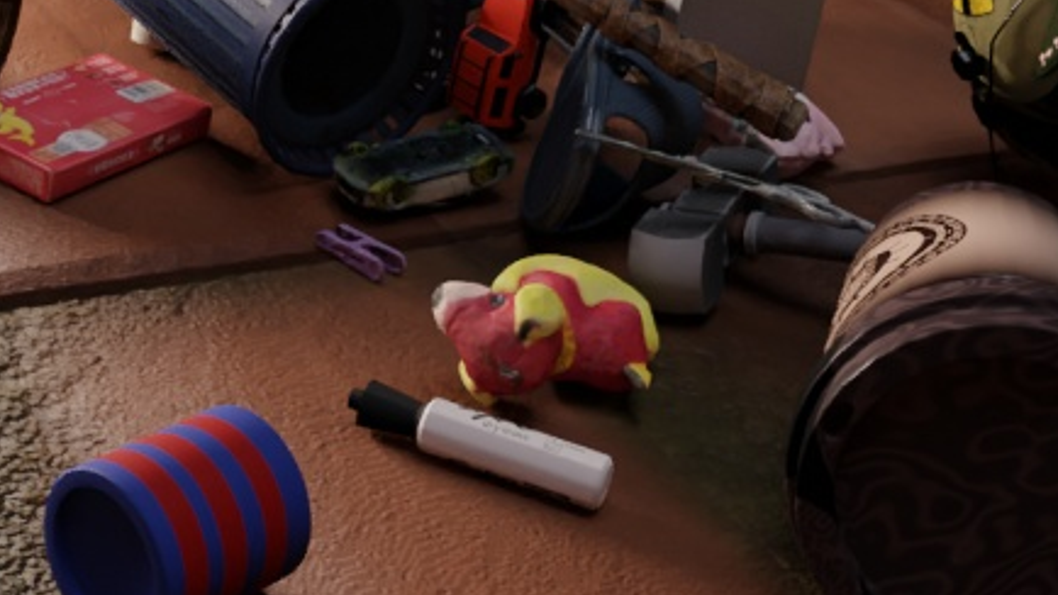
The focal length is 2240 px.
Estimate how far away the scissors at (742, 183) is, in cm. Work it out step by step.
Edges: (581, 130), (874, 228)
Actual span across the line of sight ≈ 16.0 cm
Apparent span = √((874 - 581)² + (228 - 130)²) = 309 px
Depth = focal length × actual span / apparent span = 2240 × 16.0 / 309 = 116.0 cm
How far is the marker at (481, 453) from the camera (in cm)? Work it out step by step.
Edges: (349, 394), (611, 488)
Actual span across the line of sight ≈ 12.7 cm
Apparent span = √((611 - 349)² + (488 - 394)²) = 278 px
Depth = focal length × actual span / apparent span = 2240 × 12.7 / 278 = 102.3 cm
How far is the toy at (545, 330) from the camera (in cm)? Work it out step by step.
Edges: (438, 327), (650, 305)
Actual span across the line of sight ≈ 10.5 cm
Apparent span = √((650 - 438)² + (327 - 305)²) = 213 px
Depth = focal length × actual span / apparent span = 2240 × 10.5 / 213 = 110.4 cm
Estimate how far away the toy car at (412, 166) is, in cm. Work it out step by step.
Edges: (337, 192), (510, 148)
Actual span across the line of sight ≈ 10.1 cm
Apparent span = √((510 - 337)² + (192 - 148)²) = 179 px
Depth = focal length × actual span / apparent span = 2240 × 10.1 / 179 = 126.4 cm
